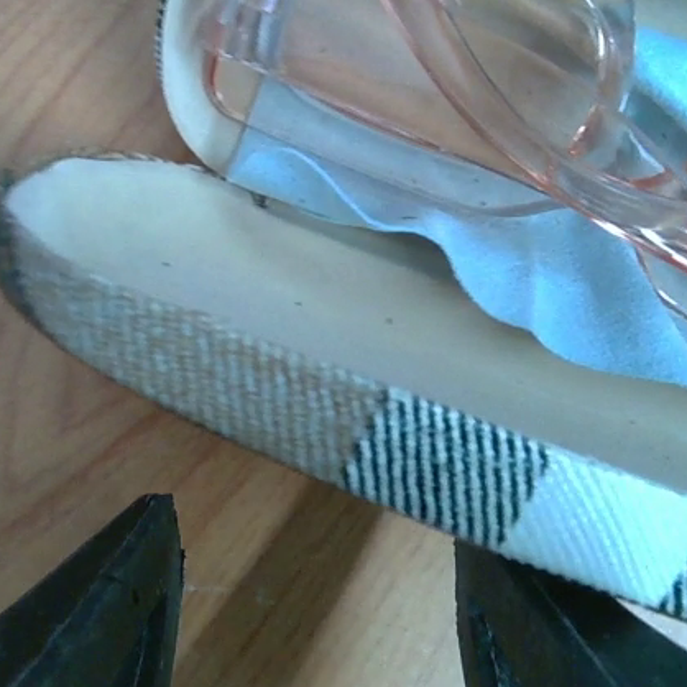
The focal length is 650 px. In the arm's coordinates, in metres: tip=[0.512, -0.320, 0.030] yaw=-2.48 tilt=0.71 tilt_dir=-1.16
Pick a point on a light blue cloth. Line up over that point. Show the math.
Light blue cloth: pixel (549, 275)
Where the gripper would land: (301, 525)
Offset right in the picture ≈ 0.039 m
Offset up in the picture ≈ 0.040 m
Picture right, in the arm's axes = (cos(yaw), sin(yaw)) = (cos(-2.48), sin(-2.48)) = (-0.789, -0.614)
Picture up, in the arm's axes = (-sin(yaw), cos(yaw)) = (0.614, -0.789)
Move = offset right × picture right + offset up × picture up = 0.039 × (-0.789, -0.614) + 0.040 × (0.614, -0.789) = (-0.006, -0.056) m
New position = tip + move = (0.512, -0.320) + (-0.006, -0.056) = (0.506, -0.376) m
Length of the move = √((-0.006)² + (-0.056)²) = 0.056 m
Lined up before the move (within 0.02 m)? 0.056 ≥ 0.02, so no
